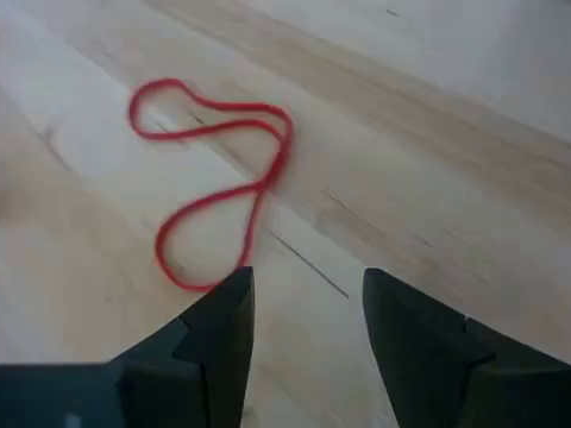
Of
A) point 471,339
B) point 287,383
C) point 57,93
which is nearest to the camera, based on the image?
point 471,339

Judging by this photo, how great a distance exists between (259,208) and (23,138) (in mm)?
128

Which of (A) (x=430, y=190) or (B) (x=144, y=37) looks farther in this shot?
(B) (x=144, y=37)

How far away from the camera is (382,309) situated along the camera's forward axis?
0.091m

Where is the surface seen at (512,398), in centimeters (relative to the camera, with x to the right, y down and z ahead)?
(2.9, 2.4, 5.0)

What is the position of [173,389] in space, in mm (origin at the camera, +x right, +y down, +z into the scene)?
(-13, 21, 45)

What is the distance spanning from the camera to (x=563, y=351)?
0.106 metres

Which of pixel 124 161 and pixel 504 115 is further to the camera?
pixel 124 161

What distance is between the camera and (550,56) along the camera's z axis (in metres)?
0.145

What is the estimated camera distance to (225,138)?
158 mm

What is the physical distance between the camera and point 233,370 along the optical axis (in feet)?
0.249

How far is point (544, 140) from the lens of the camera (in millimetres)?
132

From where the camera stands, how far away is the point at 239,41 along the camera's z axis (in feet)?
0.591

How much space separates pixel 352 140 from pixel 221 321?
0.314 ft

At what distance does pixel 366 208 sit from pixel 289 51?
84mm

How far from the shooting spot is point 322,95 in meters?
0.157

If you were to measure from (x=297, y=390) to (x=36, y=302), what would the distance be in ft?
0.341
